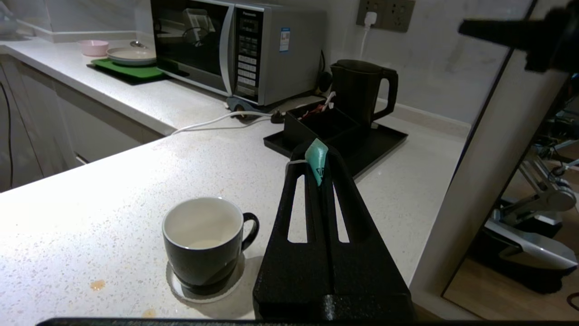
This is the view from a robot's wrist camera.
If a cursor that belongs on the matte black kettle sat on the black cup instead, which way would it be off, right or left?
left
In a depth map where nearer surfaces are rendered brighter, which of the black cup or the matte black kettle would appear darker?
the matte black kettle
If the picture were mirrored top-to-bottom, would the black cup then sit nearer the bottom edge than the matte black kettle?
no
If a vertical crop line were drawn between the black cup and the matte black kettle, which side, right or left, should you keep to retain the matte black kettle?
right
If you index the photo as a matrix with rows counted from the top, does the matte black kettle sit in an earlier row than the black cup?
yes
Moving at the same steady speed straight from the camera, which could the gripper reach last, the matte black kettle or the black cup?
the matte black kettle
